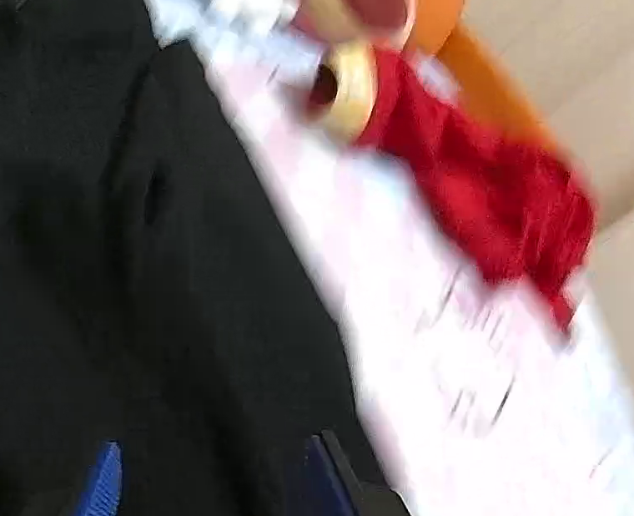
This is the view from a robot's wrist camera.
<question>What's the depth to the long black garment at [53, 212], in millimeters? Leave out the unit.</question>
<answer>218</answer>
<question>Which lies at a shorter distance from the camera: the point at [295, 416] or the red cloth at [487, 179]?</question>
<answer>point at [295, 416]</answer>
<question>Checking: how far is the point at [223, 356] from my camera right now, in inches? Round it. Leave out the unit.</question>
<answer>9</answer>
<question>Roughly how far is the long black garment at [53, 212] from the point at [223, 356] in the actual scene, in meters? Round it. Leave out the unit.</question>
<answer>0.11</answer>
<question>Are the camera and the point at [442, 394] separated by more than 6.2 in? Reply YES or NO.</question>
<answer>YES</answer>
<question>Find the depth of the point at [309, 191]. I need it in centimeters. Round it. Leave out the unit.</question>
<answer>42</answer>
